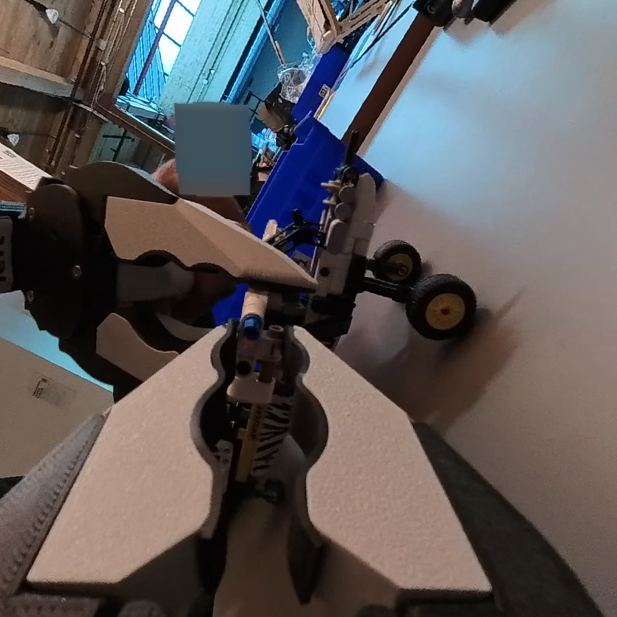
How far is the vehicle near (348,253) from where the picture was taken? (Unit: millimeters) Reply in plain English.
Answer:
The z-distance from the camera to the vehicle near (348,253) is 238 millimeters.
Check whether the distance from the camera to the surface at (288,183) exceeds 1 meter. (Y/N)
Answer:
N
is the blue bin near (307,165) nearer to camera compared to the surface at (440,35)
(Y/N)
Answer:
Y
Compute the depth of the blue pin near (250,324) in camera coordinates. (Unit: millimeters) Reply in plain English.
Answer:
Along the camera's viewing axis, the blue pin near (250,324) is 146 millimeters out.
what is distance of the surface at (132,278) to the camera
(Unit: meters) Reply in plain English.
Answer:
The surface at (132,278) sits 0.219 meters from the camera.
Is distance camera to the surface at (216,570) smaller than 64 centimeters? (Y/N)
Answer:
Y
